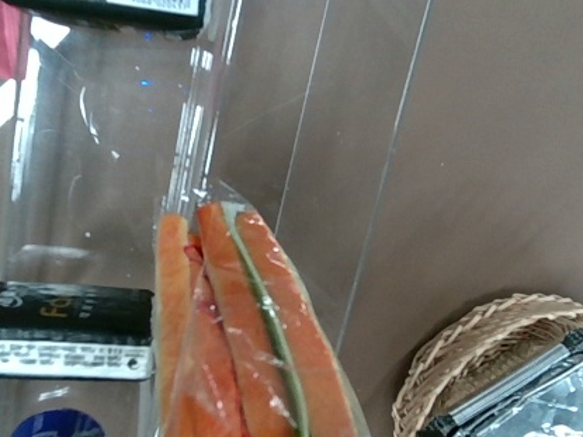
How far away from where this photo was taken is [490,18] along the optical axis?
0.374 m

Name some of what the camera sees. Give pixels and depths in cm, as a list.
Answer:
- sandwich [253, 377]: 15.1 cm
- foil tray [566, 425]: 40.9 cm

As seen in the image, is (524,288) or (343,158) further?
(524,288)

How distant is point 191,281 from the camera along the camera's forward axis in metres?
0.188

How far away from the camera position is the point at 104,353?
0.229 metres

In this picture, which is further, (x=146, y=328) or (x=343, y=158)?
(x=343, y=158)

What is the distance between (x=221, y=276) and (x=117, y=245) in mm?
199

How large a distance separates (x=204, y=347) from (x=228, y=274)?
3.0 centimetres

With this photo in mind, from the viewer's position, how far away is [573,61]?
0.395 metres

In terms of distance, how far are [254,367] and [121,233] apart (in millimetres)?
232

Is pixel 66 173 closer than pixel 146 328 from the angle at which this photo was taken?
No

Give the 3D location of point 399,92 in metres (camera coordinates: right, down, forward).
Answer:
(0.074, -0.086, 0.374)

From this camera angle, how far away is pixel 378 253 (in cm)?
40.2

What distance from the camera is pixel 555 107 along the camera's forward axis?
402 millimetres

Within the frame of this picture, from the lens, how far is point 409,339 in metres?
0.426

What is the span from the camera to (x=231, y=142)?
359 mm

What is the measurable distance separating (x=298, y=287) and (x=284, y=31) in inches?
8.66

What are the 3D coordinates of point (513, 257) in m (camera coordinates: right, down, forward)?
(0.177, 0.032, 0.428)
